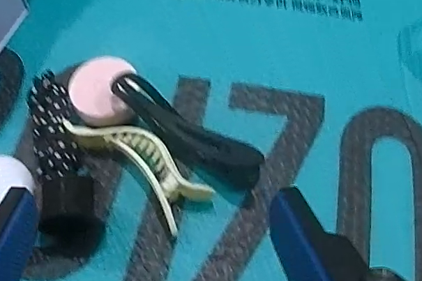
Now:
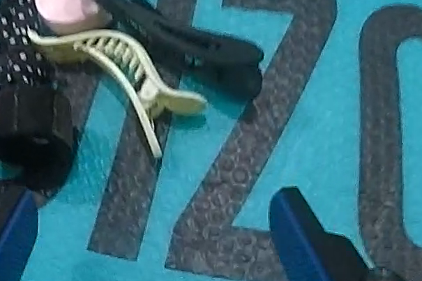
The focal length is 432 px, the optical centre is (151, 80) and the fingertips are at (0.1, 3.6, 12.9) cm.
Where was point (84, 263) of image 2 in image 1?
out of view
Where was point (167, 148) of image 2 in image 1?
[181, 227]
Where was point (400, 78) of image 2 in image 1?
[372, 172]
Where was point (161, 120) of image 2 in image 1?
[176, 204]
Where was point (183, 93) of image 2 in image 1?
[196, 185]
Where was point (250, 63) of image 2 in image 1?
[253, 165]
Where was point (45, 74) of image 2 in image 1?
[78, 159]
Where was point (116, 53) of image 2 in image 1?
[141, 146]
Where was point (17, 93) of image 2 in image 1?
[63, 181]
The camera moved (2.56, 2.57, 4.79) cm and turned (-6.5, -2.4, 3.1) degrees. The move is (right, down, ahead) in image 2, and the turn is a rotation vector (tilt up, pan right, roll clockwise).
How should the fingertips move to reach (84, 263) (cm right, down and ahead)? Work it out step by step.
In image 1: out of view, so can't triangulate
Depth by eye: about 19.0 cm
Right of the camera: about -3.2 cm
Down from the camera: about 8.6 cm
From the fingertips = (right, down, depth) - fingertips = (-3.2, 8.6, 19.0) - (0.1, 3.6, 12.9) = (-3.3, 5.0, 6.1) cm
Is that point where the fingertips would close? no
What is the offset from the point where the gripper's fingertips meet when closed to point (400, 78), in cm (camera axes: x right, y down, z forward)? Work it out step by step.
In image 1: (372, 172)
Lens distortion: too large to triangulate
Depth by eye: about 21.4 cm
Right of the camera: about 14.0 cm
Down from the camera: about -0.1 cm
From the fingertips = (right, down, depth) - fingertips = (14.0, -0.1, 21.4) - (0.1, 3.6, 12.9) = (13.9, -3.7, 8.5) cm
Is that point where the fingertips would close? no
